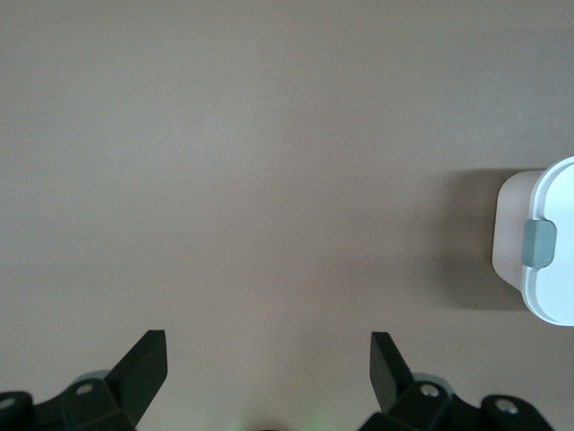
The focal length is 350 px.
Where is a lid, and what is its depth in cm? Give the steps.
Pixel: (549, 229)
Edge pixels: (547, 170), (547, 321)
Apparent span = 321 - 170 = 151 px
Real span ≈ 20.8 cm
Distance from the camera = focal length * real span / apparent span = 350 * 20.8 / 151 = 48.2 cm
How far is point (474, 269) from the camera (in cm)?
62.8
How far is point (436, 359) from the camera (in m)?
0.65
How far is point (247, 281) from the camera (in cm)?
64.2
